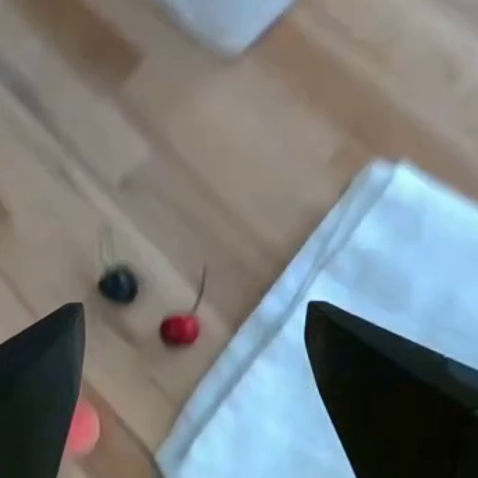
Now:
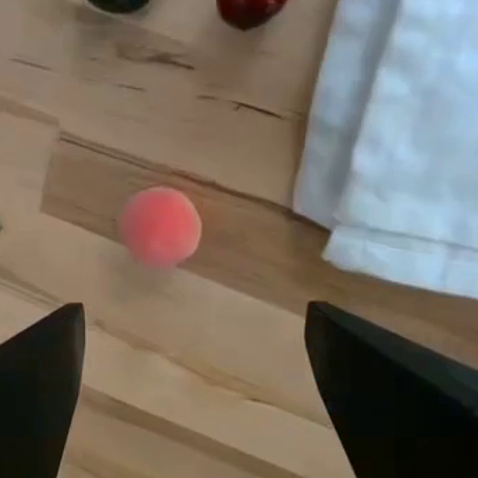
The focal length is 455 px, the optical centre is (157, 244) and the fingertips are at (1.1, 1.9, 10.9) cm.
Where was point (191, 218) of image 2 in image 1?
[94, 429]
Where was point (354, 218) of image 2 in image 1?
out of view
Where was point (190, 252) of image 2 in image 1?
[82, 452]
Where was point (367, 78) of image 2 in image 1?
[216, 405]
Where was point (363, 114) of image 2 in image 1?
[205, 424]
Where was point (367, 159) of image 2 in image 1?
[199, 450]
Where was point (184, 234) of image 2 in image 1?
[84, 438]
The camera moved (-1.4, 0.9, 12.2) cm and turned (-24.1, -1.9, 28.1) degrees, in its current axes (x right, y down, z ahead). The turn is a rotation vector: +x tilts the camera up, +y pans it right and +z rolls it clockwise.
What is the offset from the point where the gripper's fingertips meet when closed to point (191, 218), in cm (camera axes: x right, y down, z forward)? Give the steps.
In image 1: (94, 429)
Lens distortion: small
Corrected for the turn = (94, 429) rotated by (24.1, 1.9, -28.1) degrees = (156, 239)
Disparity in x = 156 - 191 = -35 px
Pixels from centre = 156 - 157 = -1 px
Depth = (focal length · move right - pixels from centre · move ahead) / disparity = (455 · (-1.4) - (-1) · 12.2) / (-35) = (-637 - (-12.2)) / (-35) = -624.8 / (-35) = 17.9 cm
Right of the camera = (x - centre x) · depth / focal length = (191 - 157) · 17.9 / 455 = 1.3 cm
Down from the camera = (y - centre y) · depth / focal length = (218 - 244) · 17.9 / 455 = -1.0 cm
Offset = (right, down, depth) - fingertips = (1.3, -1.0, 17.9) - (1.1, 1.9, 10.9) = (0.2, -2.9, 7.0) cm
Is that point where the fingertips would close? no
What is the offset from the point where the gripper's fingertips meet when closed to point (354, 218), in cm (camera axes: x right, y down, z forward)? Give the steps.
In image 1: out of view, so can't triangulate
Estimated depth ≈ 16.3 cm
Right of the camera = (x - centre x) · depth / focal length = (354 - 157) · 16.3 / 455 = 7.1 cm
Down from the camera = (y - centre y) · depth / focal length = (218 - 244) · 16.3 / 455 = -0.9 cm
Offset = (right, down, depth) - fingertips = (7.1, -0.9, 16.3) - (1.1, 1.9, 10.9) = (6.0, -2.8, 5.4) cm
Is that point where the fingertips would close? no
